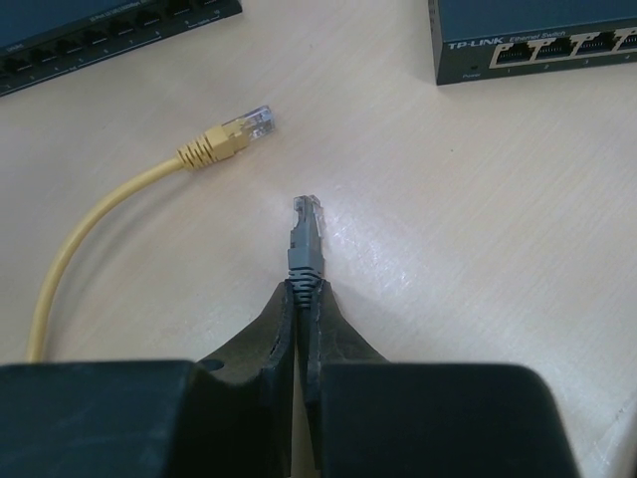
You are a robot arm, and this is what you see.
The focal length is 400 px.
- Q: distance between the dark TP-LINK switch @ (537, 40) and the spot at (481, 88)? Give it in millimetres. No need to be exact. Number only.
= 25
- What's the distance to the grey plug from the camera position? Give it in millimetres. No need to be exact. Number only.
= 146
